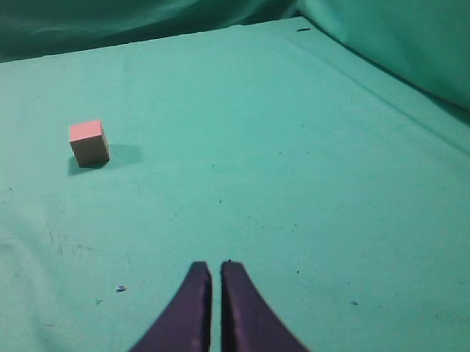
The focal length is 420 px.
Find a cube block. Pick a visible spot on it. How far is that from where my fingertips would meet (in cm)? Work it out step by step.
Where the fingertips would meet: pixel (212, 261), depth ≈ 12.1 cm
Cube block: pixel (87, 136), depth ≈ 39.1 cm
Forward = object depth - fingertip depth = 39.1 - 12.1 = 27.0 cm
Right of the fingertips ≈ -11.9 cm
Down from the fingertips ≈ -6.1 cm
Total distance = sqrt(forward^2 + right^2 + down^2) = sqrt(27.0^2 + (-11.9)^2 + (-6.1)^2) = 30.1 cm
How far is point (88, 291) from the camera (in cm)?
28.5
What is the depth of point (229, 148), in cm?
40.5
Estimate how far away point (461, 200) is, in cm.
31.4
